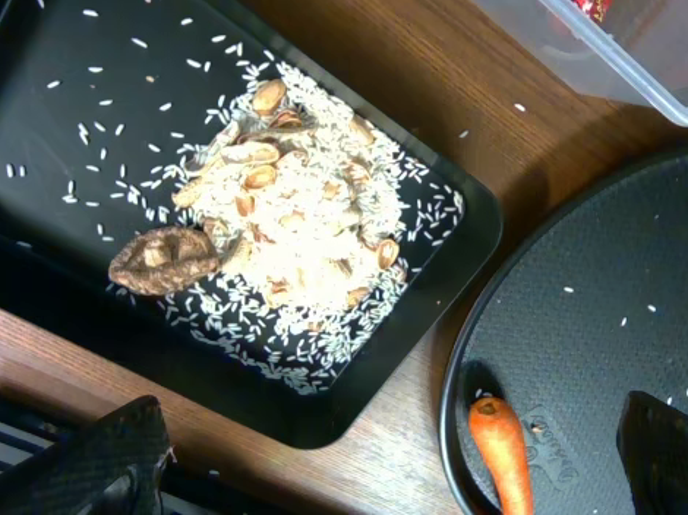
Compute the lateral displacement of the shallow black tray seen at <46, 281> from the center of the fingertips. [centimeters] Just the number. Count right as positive.
-19.1
Compute the lateral displacement of the carrot from the center of the fingertips. [centimeters] Just the number. Positive means right.
6.6
How much farther forward along the gripper's axis is the shallow black tray seen at <46, 281> than the fingertips? [centimeters] Just the number.
15.2
What's the approach distance from the fingertips to the carrot? [centimeters] Just the number.
16.5
The carrot: does the gripper go up or down in its camera picture to point straight at it?
down
